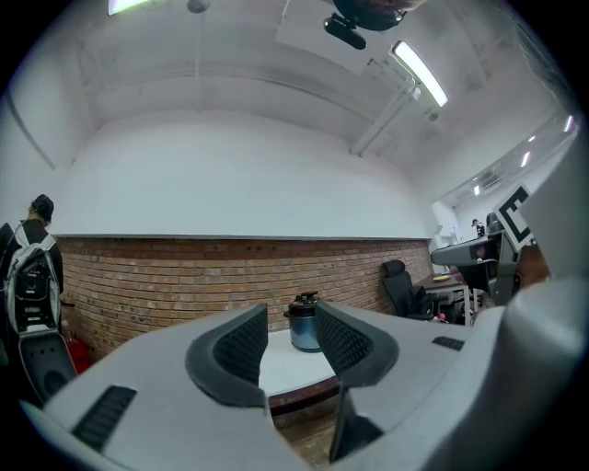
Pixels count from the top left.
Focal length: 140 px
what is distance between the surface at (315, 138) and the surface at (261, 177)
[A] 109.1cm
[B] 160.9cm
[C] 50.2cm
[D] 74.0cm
[A]
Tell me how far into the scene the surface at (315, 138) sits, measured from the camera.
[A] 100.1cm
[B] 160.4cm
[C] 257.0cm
[B]
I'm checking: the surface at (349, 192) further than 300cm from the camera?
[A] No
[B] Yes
[A]
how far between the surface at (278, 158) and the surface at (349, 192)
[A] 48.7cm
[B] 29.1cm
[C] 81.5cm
[C]
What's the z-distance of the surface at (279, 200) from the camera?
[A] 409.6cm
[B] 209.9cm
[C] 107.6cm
[C]
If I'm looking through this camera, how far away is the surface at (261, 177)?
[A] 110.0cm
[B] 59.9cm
[A]
